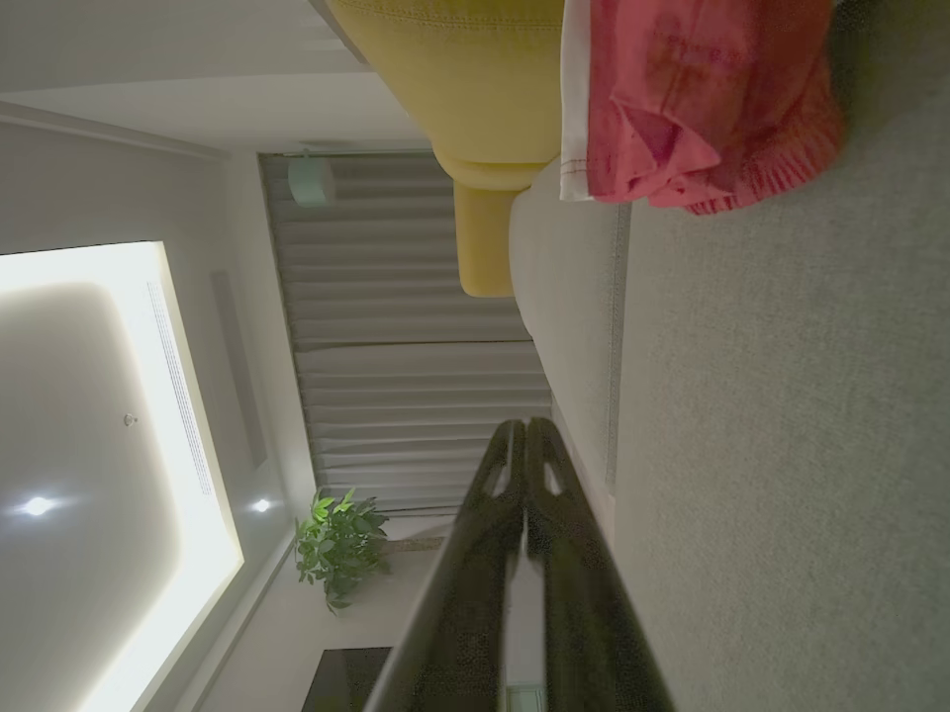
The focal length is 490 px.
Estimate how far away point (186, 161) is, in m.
2.981
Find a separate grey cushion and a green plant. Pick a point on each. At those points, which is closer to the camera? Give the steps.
Separate grey cushion: pixel (575, 225), depth ≈ 72.1 cm
Green plant: pixel (342, 537), depth ≈ 354.8 cm
Compare the depths: 72.1 < 354.8
Closer to the camera: separate grey cushion
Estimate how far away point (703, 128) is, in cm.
12.3
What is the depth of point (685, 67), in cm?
12.1
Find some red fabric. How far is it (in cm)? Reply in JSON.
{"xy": [715, 117], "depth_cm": 12.2}
